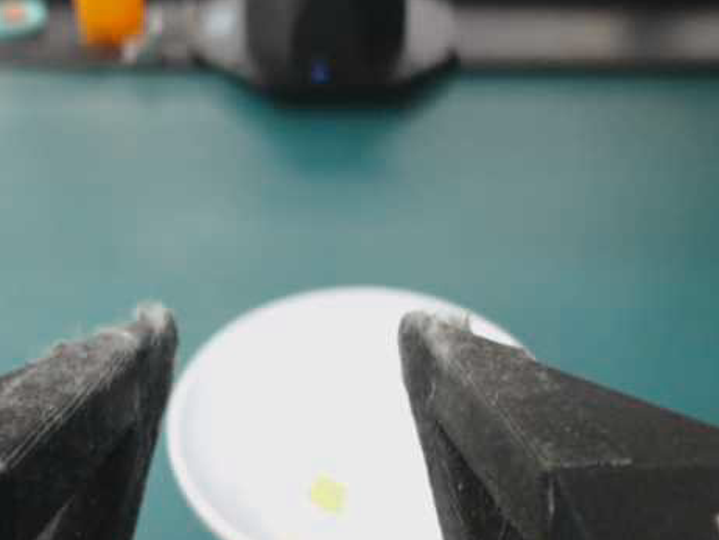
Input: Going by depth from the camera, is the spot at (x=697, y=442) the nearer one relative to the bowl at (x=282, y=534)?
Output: yes
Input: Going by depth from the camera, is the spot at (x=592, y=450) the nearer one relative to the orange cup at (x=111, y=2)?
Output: yes
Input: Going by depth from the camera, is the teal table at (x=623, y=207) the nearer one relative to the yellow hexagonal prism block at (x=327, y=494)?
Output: no
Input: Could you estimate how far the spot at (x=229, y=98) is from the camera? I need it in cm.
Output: 73.7 cm or so.
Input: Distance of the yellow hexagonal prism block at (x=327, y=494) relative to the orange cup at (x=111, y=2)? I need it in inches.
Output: 19.8 in or so.
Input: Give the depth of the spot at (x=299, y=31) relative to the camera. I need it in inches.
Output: 28.3 in or so.
